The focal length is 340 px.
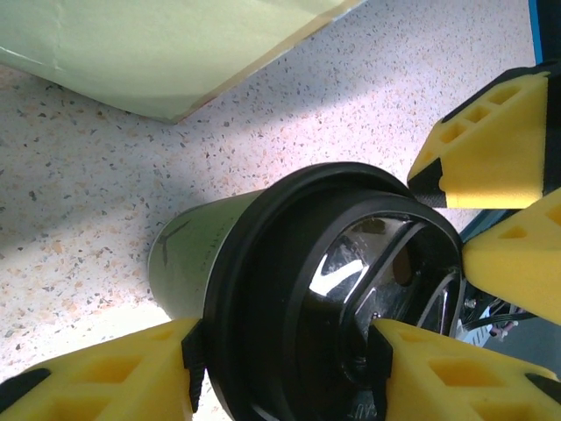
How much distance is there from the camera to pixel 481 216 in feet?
1.344

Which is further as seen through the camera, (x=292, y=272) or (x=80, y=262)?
(x=80, y=262)

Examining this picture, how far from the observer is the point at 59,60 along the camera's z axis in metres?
0.104

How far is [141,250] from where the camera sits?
0.175m

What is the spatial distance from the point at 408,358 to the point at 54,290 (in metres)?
0.154

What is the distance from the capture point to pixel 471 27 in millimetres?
386

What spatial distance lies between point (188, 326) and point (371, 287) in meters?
0.050

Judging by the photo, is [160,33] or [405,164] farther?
[405,164]

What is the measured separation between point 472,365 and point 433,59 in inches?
13.66

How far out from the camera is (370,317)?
99 mm

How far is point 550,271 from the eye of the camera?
0.086 meters

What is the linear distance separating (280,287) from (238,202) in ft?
0.163

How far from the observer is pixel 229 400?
0.083 m

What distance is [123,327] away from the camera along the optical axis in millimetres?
170

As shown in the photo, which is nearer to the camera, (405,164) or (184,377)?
(184,377)

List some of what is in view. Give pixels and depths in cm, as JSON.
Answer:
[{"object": "lid", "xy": [289, 290], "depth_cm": 8.0}]

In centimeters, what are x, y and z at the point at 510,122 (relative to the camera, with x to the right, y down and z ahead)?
(9.1, -3.5, 13.3)

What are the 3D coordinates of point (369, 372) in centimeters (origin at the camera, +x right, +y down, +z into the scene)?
(2.4, 4.4, 9.1)
